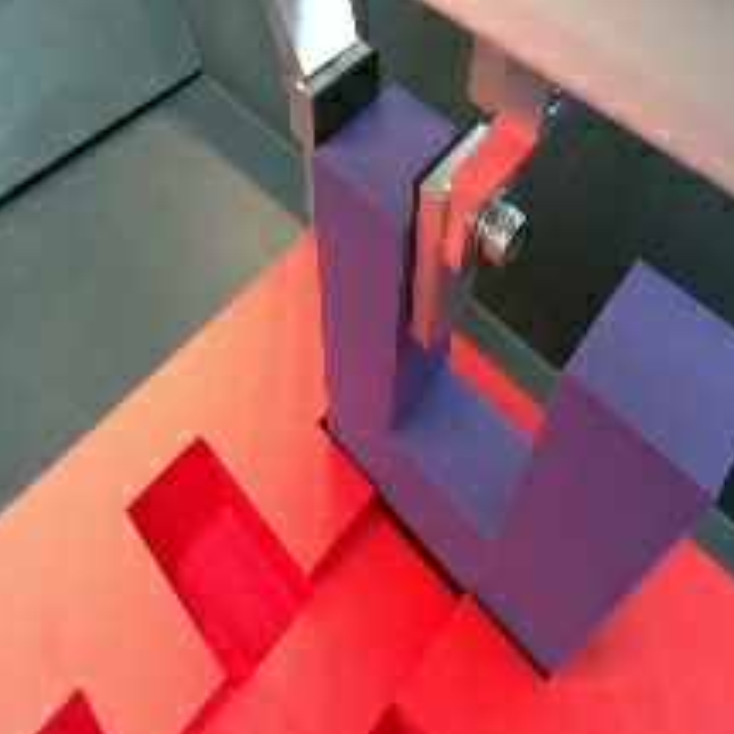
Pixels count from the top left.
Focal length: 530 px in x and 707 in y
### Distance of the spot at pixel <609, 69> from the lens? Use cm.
About 6.8 centimeters

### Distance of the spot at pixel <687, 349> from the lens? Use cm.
About 10.7 centimeters

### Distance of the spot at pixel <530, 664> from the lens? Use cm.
About 16.9 centimeters

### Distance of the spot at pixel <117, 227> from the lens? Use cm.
About 33.9 centimeters

